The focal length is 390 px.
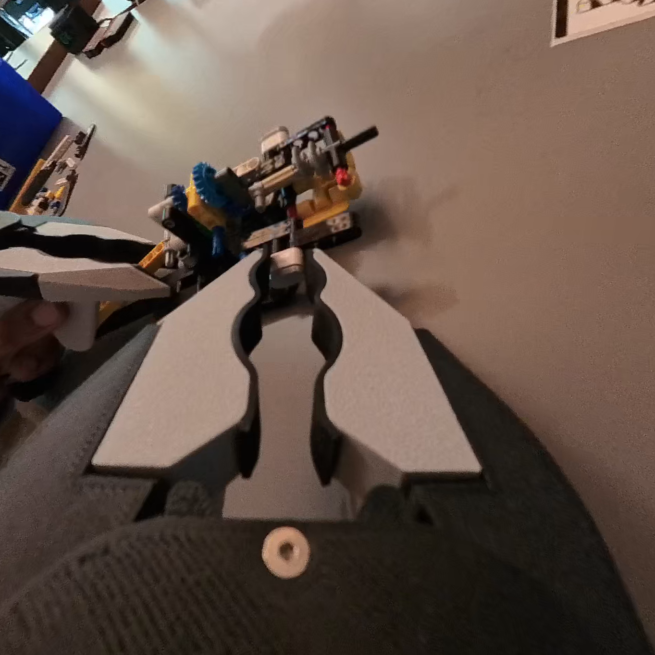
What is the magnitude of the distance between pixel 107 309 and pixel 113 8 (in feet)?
2.485

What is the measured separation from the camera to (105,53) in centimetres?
53.8

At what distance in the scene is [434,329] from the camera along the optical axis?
0.153 metres

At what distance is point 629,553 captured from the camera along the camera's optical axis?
0.113m

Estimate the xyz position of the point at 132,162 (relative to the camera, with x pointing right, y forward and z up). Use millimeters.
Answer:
(-189, 339, 160)

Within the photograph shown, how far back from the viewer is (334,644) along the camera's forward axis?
1.85 inches

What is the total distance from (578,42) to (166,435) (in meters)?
0.218

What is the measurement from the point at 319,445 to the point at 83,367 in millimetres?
240

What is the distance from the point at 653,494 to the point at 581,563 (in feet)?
0.238

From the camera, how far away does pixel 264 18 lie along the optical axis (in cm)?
31.6

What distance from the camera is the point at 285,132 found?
0.182 meters

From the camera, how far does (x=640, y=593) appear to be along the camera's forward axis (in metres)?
0.110

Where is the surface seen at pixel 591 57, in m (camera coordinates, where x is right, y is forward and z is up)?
(0.108, 0.160, 0.113)

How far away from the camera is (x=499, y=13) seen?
0.623 ft

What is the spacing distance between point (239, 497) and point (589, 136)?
198 mm

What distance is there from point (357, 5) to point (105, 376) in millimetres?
303

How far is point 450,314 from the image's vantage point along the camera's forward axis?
0.153 metres

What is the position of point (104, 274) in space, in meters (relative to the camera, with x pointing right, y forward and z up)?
(-0.120, 0.192, 0.029)
